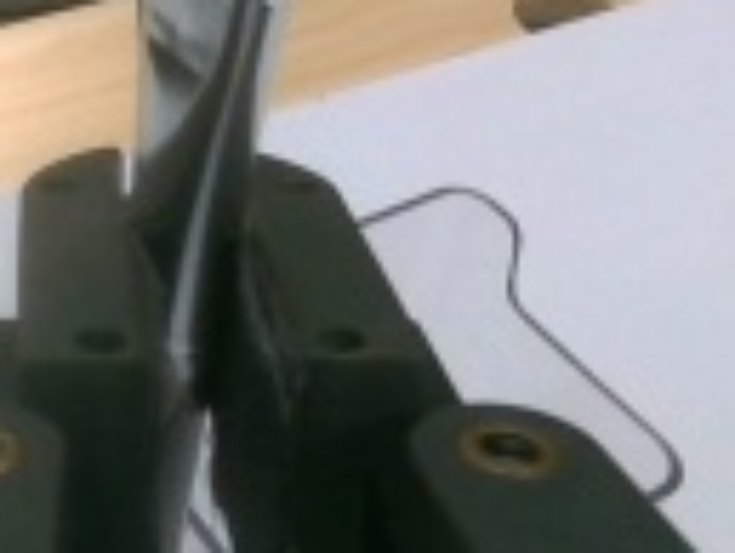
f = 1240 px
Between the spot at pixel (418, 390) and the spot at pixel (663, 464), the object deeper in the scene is the spot at pixel (663, 464).
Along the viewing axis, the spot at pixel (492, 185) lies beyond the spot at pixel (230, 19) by 32.5 cm.
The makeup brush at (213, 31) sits 8.1 cm from the camera.
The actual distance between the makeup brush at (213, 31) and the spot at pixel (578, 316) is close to 29.9 cm.
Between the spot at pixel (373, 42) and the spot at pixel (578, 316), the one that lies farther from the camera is the spot at pixel (373, 42).
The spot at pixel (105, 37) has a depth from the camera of 44.8 cm.
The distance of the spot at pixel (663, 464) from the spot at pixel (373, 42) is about 20.9 cm.
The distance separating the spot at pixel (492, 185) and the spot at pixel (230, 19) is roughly 32.9 cm.
